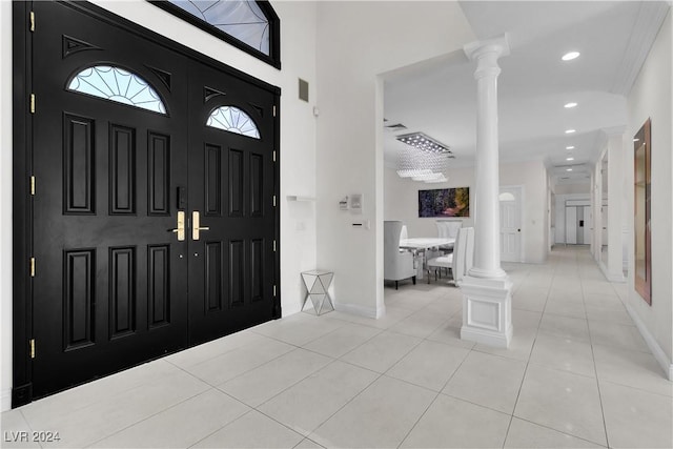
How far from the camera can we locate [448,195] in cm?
990

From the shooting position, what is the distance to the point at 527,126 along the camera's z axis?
5922mm

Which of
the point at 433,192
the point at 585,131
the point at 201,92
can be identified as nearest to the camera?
the point at 201,92

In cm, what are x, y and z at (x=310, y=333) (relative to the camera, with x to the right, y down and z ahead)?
(-27, 114, 330)

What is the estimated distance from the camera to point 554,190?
47.6 ft

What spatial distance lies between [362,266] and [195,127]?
2388 mm

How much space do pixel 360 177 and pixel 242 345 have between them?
2298mm

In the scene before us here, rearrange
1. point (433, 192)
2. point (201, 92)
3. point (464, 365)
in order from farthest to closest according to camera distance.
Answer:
point (433, 192), point (201, 92), point (464, 365)

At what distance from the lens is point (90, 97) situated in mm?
2326

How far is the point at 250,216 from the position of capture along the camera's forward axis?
345 centimetres

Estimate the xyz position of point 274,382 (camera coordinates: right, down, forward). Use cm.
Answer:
(-45, 115, 230)

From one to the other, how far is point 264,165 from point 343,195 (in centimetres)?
106

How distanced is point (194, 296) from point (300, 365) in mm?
1203

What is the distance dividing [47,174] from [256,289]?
6.73ft

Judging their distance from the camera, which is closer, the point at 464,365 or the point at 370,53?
the point at 464,365

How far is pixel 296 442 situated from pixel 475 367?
1571 millimetres

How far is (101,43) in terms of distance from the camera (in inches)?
94.1

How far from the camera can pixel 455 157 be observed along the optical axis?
28.5 ft

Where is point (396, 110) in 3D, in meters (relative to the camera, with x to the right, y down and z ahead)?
(1.00, -1.88, 5.21)

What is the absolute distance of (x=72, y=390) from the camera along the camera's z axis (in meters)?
2.20

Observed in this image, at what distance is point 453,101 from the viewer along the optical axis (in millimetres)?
4781

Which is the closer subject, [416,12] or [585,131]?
[416,12]

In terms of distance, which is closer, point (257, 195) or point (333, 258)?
point (257, 195)
